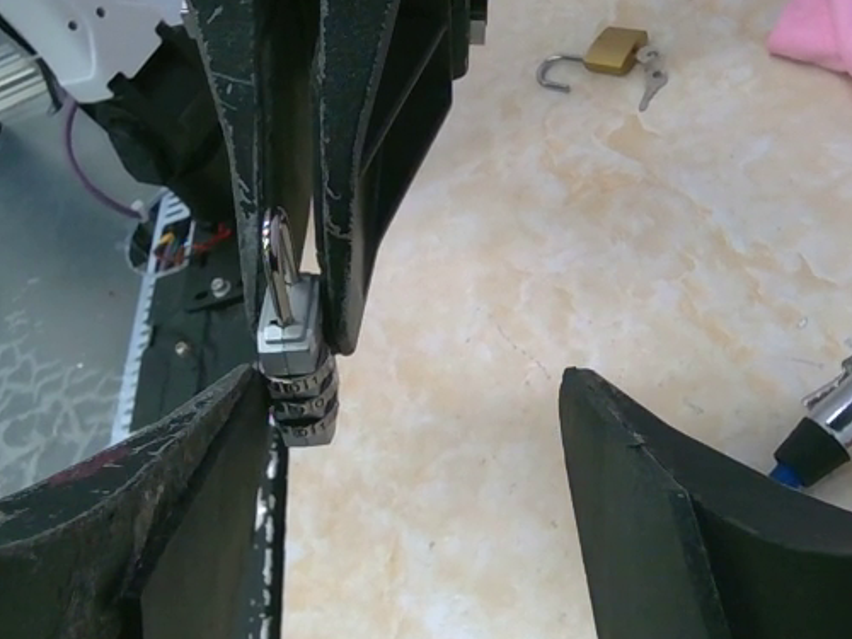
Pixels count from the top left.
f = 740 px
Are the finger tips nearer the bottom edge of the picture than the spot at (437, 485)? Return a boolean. False.
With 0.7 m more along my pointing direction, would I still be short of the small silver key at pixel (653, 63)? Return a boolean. False
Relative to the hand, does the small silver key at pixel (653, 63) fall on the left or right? I'm going with right.
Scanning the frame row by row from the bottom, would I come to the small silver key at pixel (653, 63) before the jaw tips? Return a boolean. False.
